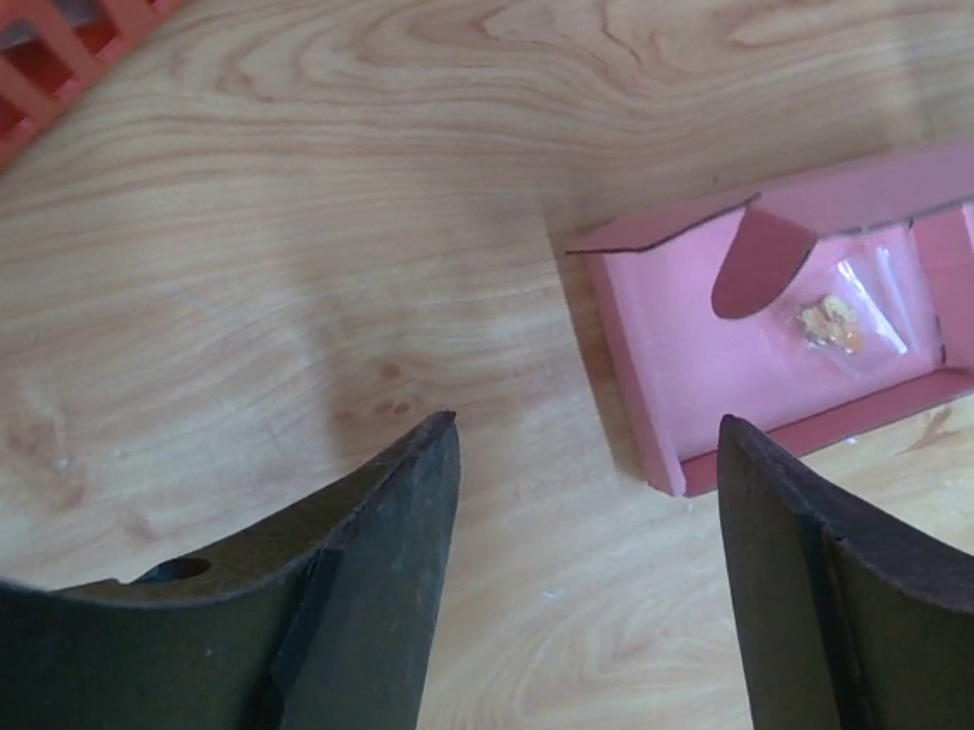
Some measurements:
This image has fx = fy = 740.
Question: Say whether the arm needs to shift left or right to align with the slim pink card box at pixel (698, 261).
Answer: Right.

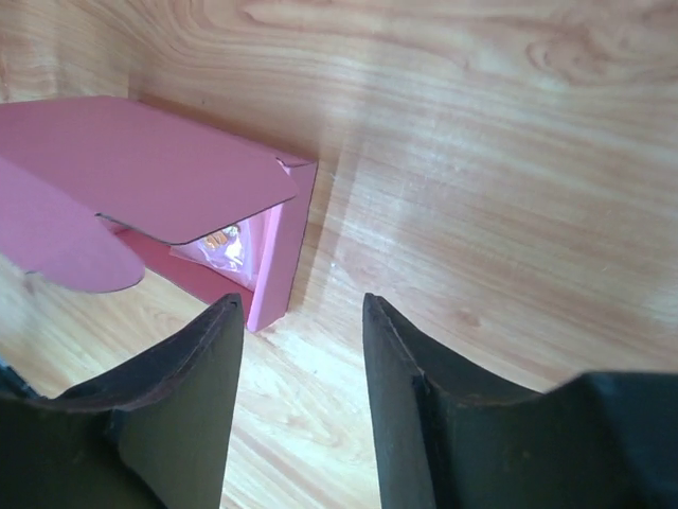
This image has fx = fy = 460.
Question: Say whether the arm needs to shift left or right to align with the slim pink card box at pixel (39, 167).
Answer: Left.

